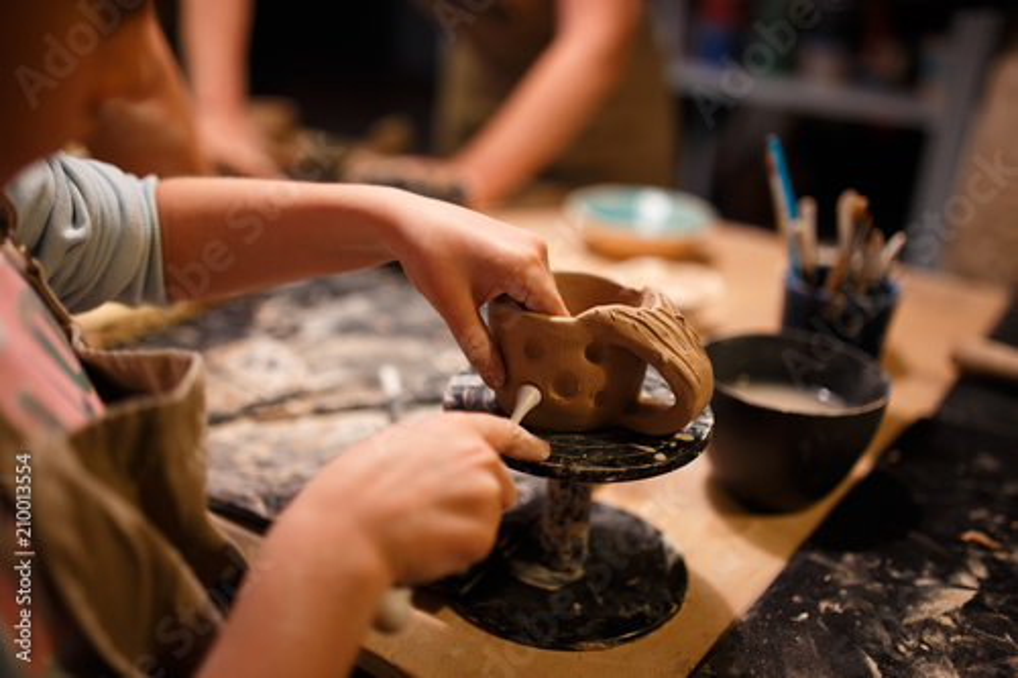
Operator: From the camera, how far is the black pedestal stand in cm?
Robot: 71.8
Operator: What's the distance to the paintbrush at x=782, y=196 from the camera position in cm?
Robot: 96.2
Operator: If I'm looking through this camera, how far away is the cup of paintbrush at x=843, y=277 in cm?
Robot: 94.6
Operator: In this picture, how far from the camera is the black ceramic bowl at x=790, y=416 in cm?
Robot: 74.3
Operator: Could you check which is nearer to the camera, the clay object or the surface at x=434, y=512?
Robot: surface at x=434, y=512
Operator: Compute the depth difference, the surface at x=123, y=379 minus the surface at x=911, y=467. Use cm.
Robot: -23.9
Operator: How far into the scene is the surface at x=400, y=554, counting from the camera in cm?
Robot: 55.4
